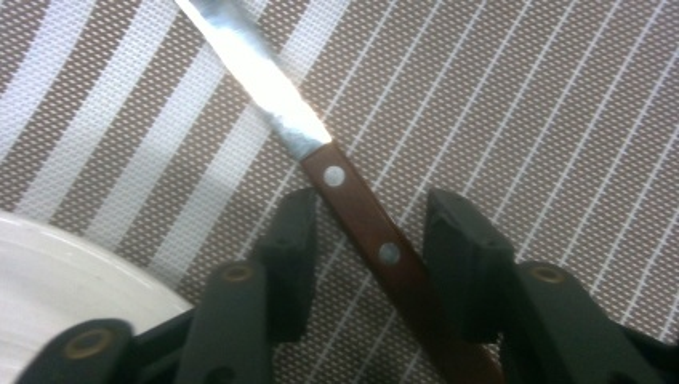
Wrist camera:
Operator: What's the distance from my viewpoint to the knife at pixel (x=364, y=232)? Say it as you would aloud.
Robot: eleven centimetres
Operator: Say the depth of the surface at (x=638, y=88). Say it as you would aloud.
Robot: twelve centimetres
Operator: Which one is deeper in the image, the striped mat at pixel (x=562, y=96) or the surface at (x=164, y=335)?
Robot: the striped mat at pixel (x=562, y=96)
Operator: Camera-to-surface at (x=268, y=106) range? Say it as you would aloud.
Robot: eleven centimetres
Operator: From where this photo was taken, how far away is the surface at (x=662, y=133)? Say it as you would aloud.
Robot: twelve centimetres
